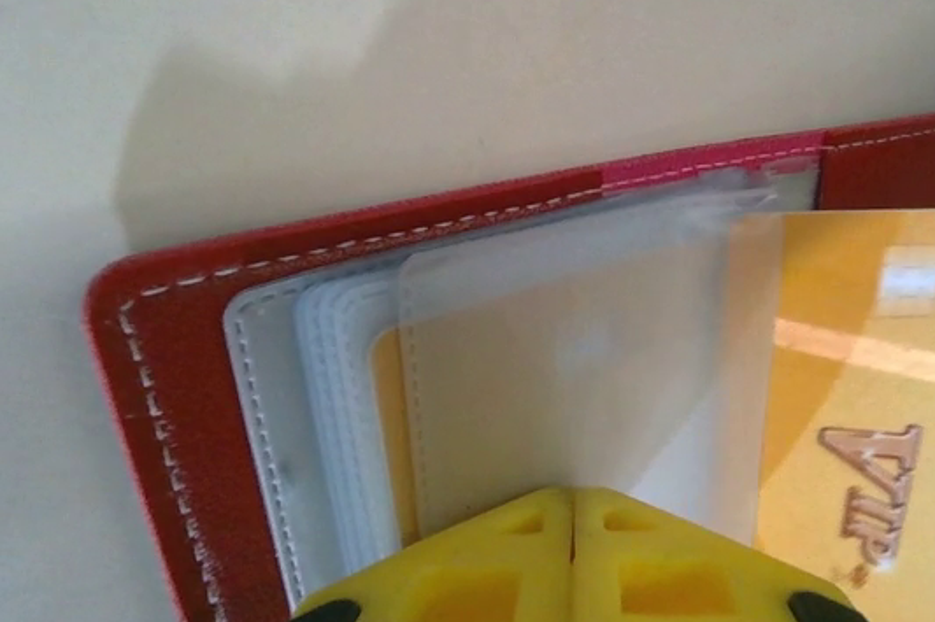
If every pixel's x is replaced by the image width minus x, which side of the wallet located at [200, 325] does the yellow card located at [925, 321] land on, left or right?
left
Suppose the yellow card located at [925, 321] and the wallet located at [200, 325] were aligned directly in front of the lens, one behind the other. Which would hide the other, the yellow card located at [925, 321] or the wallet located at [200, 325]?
the wallet
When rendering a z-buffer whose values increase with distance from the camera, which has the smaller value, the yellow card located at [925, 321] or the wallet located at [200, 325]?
the wallet
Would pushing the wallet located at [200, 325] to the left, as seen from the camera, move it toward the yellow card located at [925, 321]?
no
